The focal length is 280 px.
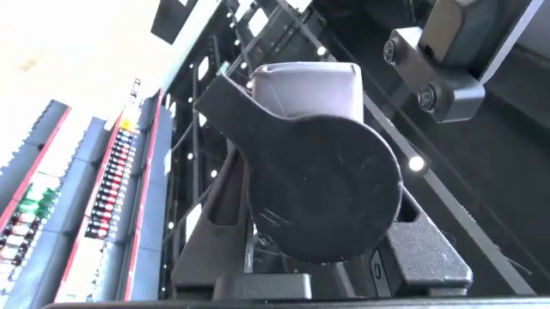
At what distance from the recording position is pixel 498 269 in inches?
85.43

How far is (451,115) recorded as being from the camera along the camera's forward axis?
178 mm

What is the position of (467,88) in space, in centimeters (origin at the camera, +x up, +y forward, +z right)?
(3.9, 17.2, 11.8)

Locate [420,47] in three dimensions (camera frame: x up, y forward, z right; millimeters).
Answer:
(75, 200, 104)

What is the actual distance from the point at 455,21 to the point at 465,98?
0.047 meters

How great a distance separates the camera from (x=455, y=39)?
171mm

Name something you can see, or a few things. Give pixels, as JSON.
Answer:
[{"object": "package", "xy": [319, 92]}]

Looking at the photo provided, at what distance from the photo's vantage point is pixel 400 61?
21.7cm

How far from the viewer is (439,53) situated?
183 mm

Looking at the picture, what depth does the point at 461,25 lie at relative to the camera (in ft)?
0.544

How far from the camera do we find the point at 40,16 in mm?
718

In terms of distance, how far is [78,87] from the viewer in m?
0.858
